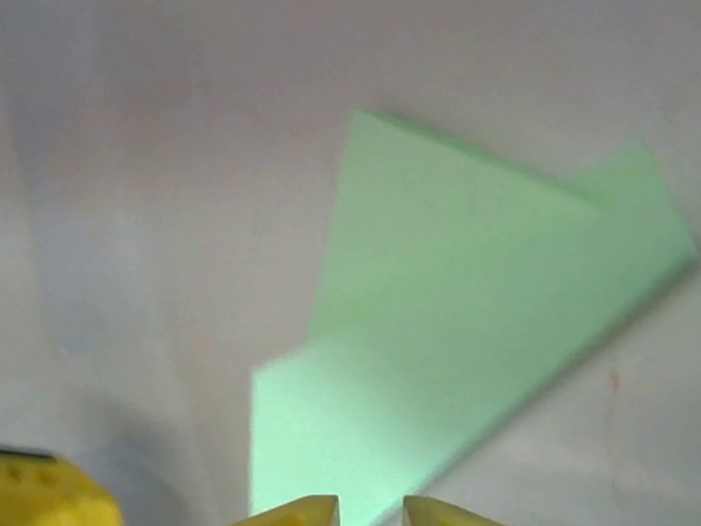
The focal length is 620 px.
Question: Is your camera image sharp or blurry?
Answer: The image is rather blurry, with soft edges throughout.

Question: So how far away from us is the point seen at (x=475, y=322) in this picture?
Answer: Approximately 5.6 inches.

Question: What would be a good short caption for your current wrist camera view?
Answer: A folded piece of green paper lies on a pale surface in front of the gripper.

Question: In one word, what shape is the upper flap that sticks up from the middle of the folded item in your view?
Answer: Triangular

